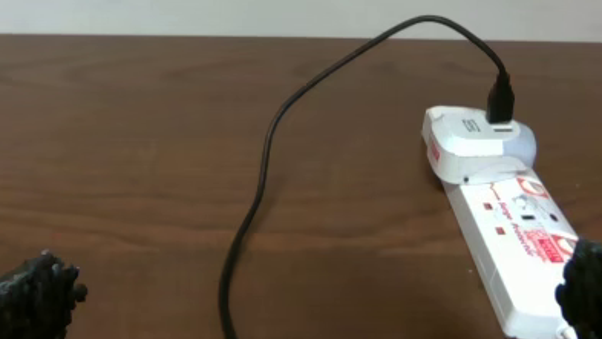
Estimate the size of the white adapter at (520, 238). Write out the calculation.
Actual size ≈ 15.2 cm
Endpoints: (463, 107), (561, 332)
Apparent size = √((561 - 463)² + (332 - 107)²) = 245 px
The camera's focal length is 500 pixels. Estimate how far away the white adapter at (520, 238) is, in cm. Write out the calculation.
Depth = focal length · actual size / apparent size = 500 · 15.2 / 245 = 31.0 cm
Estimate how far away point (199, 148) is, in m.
0.413
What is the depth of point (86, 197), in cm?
35.9
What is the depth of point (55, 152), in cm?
40.4
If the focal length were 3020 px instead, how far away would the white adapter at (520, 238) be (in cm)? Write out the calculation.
Depth = focal length · actual size / apparent size = 3020 · 15.2 / 245 = 187.4 cm
